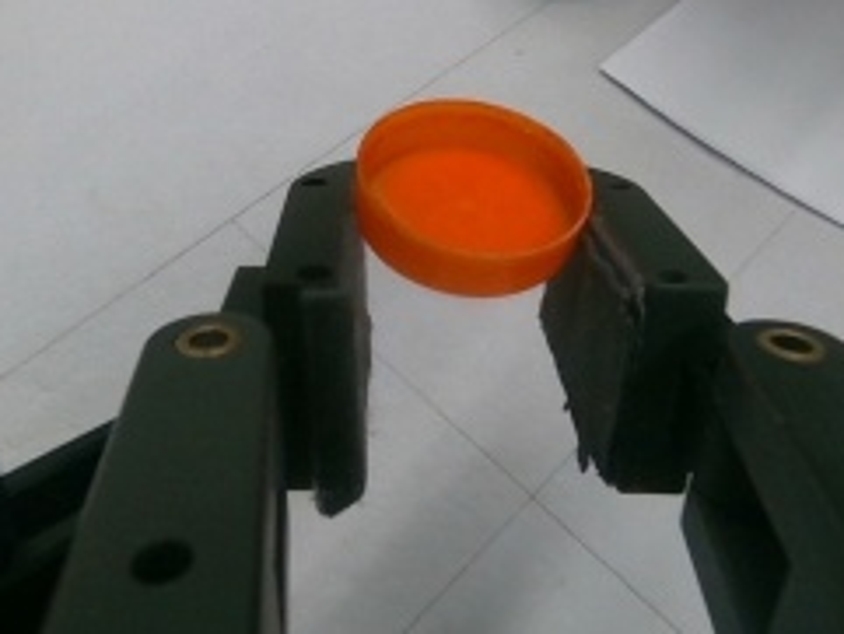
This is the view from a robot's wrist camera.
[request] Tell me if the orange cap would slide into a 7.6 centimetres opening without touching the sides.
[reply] Yep
